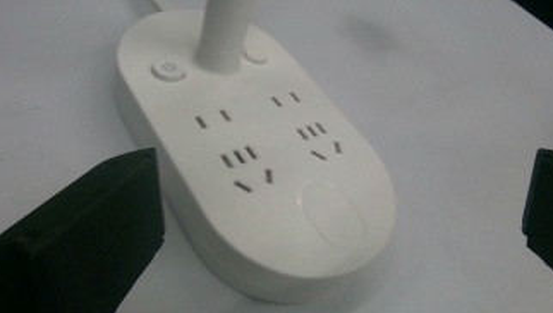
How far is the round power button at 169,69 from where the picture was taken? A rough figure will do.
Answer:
Depth: 19 centimetres.
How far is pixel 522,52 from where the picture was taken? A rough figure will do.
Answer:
Depth: 43 centimetres.
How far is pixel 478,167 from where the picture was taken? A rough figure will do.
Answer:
Depth: 27 centimetres.
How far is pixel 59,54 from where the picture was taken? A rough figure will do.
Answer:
Depth: 22 centimetres.
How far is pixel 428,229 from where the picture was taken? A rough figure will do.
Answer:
Depth: 22 centimetres.
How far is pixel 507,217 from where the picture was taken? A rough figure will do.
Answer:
Depth: 24 centimetres.
